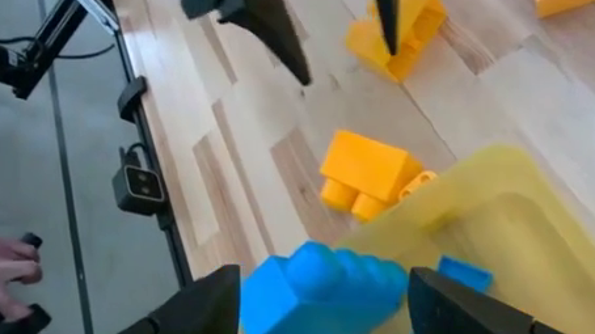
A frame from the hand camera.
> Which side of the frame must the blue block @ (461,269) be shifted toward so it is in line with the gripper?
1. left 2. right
1. left
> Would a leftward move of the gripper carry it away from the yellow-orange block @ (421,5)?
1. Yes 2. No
1. Yes
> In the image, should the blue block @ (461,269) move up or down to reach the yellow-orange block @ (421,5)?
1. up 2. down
1. up
